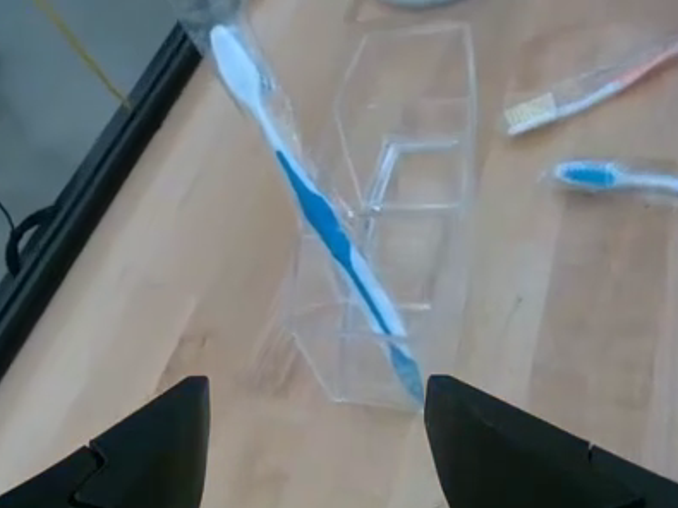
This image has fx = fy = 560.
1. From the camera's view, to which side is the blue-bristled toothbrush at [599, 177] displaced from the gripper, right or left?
Right
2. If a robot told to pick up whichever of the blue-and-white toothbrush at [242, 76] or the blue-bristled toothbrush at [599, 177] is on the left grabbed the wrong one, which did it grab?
The blue-bristled toothbrush
